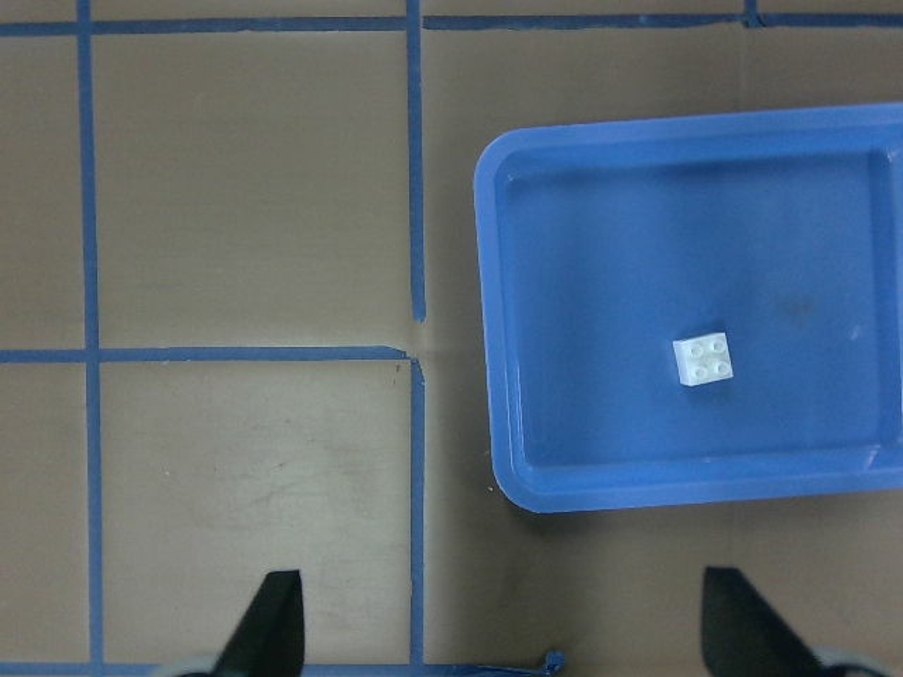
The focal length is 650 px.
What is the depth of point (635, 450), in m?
0.485
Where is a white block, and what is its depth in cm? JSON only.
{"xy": [703, 356], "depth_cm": 46.3}
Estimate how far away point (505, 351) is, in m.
0.454
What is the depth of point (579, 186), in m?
0.478
